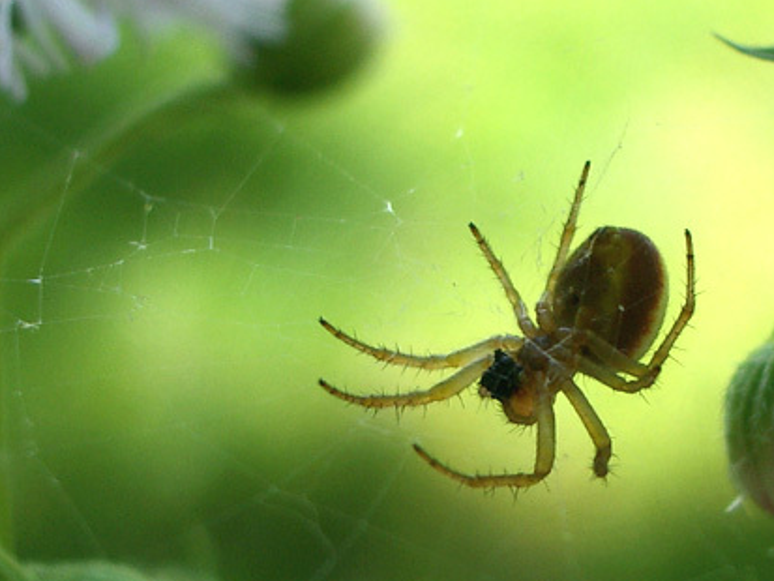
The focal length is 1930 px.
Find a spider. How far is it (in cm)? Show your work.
Location: (553, 342)
Endpoints: (415, 446), (692, 255)
Size in pixels = √((692 − 415)² + (446 − 255)²) = 336 px
Real size ≈ 1.1 cm
Distance from the camera = focal length × real size ÷ size in pixels = 1930 × 1.1 ÷ 336 = 6.3 cm
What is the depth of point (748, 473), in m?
0.05
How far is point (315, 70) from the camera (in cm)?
7.1
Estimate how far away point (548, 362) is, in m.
0.07
